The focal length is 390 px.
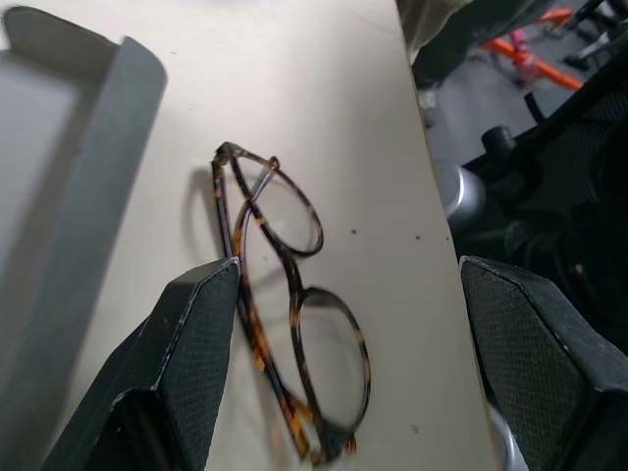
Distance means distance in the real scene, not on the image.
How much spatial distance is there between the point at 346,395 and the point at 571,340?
0.108m

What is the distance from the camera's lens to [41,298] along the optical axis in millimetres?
105

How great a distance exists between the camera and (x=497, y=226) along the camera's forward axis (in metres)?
0.381

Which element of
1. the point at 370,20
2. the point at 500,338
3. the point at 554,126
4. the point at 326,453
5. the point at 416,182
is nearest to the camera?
the point at 500,338

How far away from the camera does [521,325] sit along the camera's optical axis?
0.244ft

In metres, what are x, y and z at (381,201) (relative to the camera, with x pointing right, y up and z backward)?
(0.037, 0.019, -0.211)

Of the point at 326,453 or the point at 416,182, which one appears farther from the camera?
the point at 416,182

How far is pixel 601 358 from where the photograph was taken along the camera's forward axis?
0.199 feet

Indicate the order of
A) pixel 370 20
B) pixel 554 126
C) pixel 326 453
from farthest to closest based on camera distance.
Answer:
1. pixel 554 126
2. pixel 370 20
3. pixel 326 453

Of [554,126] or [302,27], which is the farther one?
[554,126]

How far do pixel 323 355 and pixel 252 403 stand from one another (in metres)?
0.034

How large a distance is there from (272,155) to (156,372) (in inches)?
5.85

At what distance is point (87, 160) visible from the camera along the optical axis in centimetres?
12.7

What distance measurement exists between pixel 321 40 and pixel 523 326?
0.768ft

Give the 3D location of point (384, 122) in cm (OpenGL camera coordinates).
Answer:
(4.4, 7.1, -24.2)

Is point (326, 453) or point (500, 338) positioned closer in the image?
point (500, 338)

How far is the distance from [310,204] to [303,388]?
0.282 feet

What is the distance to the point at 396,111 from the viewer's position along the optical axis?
25.1 centimetres

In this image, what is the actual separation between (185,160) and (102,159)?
4.6 centimetres

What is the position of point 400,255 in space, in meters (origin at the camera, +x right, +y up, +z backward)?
(0.045, -0.010, -0.200)

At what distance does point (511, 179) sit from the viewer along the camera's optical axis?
0.602 m

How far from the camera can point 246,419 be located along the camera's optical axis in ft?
0.460

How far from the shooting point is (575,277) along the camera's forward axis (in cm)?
28.4
